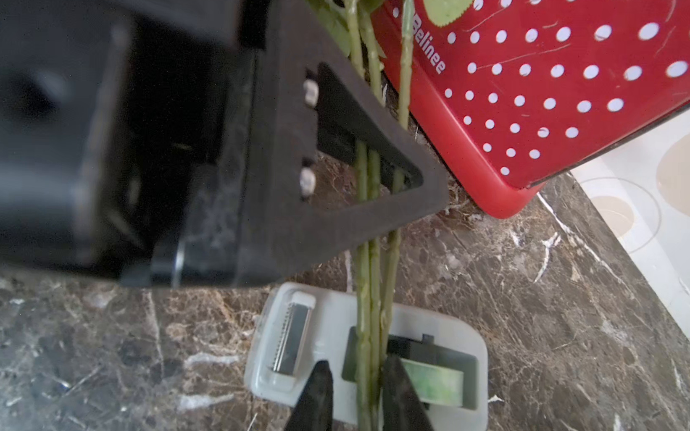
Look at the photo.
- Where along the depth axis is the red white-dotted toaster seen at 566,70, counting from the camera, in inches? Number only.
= 5.9
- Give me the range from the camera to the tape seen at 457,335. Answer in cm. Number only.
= 14.3
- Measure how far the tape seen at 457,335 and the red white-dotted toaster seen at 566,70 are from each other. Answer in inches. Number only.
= 5.9
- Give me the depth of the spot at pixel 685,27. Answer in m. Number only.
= 0.116
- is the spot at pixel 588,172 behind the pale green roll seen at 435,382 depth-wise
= Yes.
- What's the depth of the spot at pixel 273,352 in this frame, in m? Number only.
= 0.126
